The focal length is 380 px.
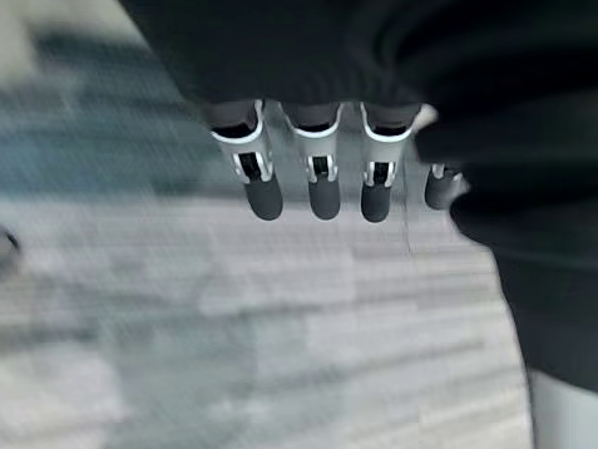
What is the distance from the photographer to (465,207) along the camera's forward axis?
7.6 centimetres

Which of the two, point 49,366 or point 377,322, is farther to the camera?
point 377,322

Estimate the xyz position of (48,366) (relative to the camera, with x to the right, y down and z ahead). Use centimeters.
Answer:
(-30.1, 17.4, 49.2)

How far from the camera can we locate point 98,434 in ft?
1.644

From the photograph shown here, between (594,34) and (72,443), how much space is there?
2.039 feet

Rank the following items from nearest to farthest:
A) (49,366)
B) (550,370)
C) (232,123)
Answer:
(550,370)
(232,123)
(49,366)

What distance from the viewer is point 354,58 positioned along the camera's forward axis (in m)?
0.080

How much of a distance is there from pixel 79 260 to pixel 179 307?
13.2cm

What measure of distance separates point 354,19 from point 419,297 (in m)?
0.648

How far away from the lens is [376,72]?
0.081m

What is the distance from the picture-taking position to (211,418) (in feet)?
1.788

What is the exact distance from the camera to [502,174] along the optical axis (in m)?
0.065

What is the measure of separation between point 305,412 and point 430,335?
262mm

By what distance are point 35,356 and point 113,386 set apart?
0.306ft

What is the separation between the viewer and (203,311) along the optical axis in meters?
0.554

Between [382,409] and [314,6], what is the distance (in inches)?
26.62

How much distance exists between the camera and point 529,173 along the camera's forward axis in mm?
60

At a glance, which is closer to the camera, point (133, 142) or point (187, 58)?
point (187, 58)

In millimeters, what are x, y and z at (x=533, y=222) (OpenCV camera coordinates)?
(40, 0, 61)

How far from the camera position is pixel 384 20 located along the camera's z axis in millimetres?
67

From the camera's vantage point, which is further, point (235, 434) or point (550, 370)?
point (235, 434)

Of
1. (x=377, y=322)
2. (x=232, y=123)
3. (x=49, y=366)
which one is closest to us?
(x=232, y=123)

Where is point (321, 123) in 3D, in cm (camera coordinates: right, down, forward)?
(0.9, -3.7, 14.4)
